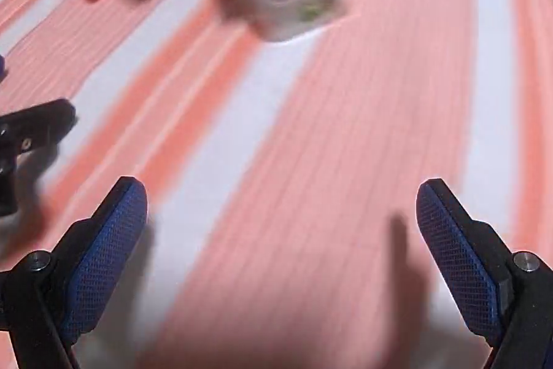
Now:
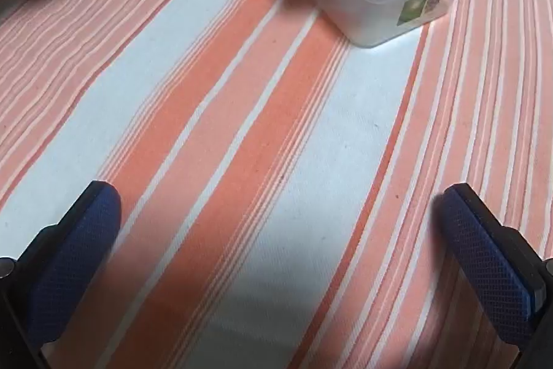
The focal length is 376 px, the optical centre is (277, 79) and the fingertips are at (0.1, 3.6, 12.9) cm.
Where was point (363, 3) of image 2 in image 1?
[270, 9]
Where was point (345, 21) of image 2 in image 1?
[264, 25]
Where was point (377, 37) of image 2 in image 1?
[285, 34]
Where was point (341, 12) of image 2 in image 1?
[261, 19]
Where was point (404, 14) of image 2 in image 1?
[303, 14]
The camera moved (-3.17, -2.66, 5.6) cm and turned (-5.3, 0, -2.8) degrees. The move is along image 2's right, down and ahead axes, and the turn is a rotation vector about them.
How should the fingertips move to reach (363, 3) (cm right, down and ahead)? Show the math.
In image 1: (270, 9)
Lens distortion: small
With the camera's turn undone = (270, 9) rotated by (5.3, 0, 2.8) degrees = (274, -28)
Shift in x = 274 - 363 = -89 px
Pixels from centre = 274 - 277 = -3 px
Depth = (focal length * move right - pixels from centre * move ahead) / shift = (376 * (-3.17) - (-3) * 5.6) / (-89) = (-1191.92 - (-16.8)) / (-89) = -1175.12 / (-89) = 13.2 cm
Right of the camera = (x - centre x) * depth / focal length = (363 - 277) * 13.2 / 376 = 3.0 cm
Down from the camera = (y - centre y) * depth / focal length = (3 - 79) * 13.2 / 376 = -2.7 cm
From the fingertips = (right, down, depth) - fingertips = (3.0, -2.7, 13.2) - (0.1, 3.6, 12.9) = (2.9, -6.3, 0.3) cm
Would closing now pinch that exact spot? no
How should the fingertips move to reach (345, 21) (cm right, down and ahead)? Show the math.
In image 1: (264, 25)
Lens distortion: small
With the camera's turn undone = (264, 25) rotated by (5.3, 0, 2.8) degrees = (267, -12)
Shift in x = 267 - 345 = -78 px
Pixels from centre = 267 - 277 = -10 px
Depth = (focal length * move right - pixels from centre * move ahead) / shift = (376 * (-3.17) - (-10) * 5.6) / (-78) = (-1191.92 - (-56)) / (-78) = -1135.92 / (-78) = 14.6 cm
Right of the camera = (x - centre x) * depth / focal length = (345 - 277) * 14.6 / 376 = 2.6 cm
Down from the camera = (y - centre y) * depth / focal length = (21 - 79) * 14.6 / 376 = -2.3 cm
From the fingertips = (right, down, depth) - fingertips = (2.6, -2.3, 14.6) - (0.1, 3.6, 12.9) = (2.5, -5.9, 1.7) cm
Would closing now pinch that exact spot? no
